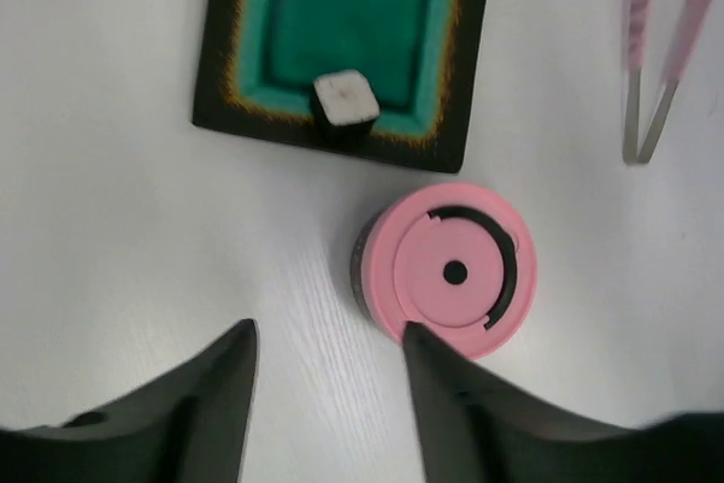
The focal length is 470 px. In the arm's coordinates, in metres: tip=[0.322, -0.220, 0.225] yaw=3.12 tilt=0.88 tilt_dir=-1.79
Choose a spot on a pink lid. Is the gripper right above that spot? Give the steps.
Pink lid: pixel (449, 258)
Spot straight below the gripper: (272, 295)
Error right in the picture ≈ 0.110 m
Error up in the picture ≈ 0.027 m
Picture right, in the arm's axes = (cos(yaw), sin(yaw)) = (cos(3.12), sin(3.12)) = (-1.000, 0.022)
Picture up, in the arm's axes = (-sin(yaw), cos(yaw)) = (-0.022, -1.000)
Move = error right × picture right + error up × picture up = 0.110 × (-1.000, 0.022) + 0.027 × (-0.022, -1.000) = (-0.111, -0.025) m
New position = tip + move = (0.322, -0.220) + (-0.111, -0.025) = (0.211, -0.245) m
Distance to move = √((-0.111)² + (-0.025)²) = 0.114 m
Lined up (within 0.02 m)? 0.114 ≥ 0.02, so no
